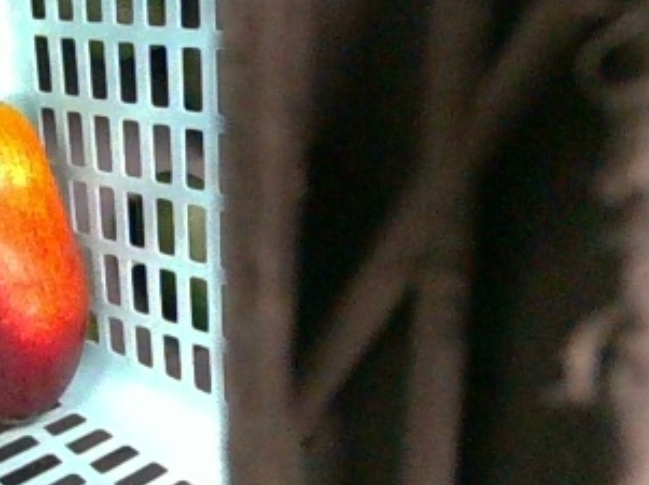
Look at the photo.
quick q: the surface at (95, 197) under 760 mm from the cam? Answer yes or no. yes
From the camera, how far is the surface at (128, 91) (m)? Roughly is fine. 0.29 m
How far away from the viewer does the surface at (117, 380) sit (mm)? 329 mm
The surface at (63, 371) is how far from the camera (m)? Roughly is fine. 0.30 m
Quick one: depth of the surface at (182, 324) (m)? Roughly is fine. 0.30 m
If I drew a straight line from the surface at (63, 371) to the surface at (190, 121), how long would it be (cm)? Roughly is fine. 10 cm
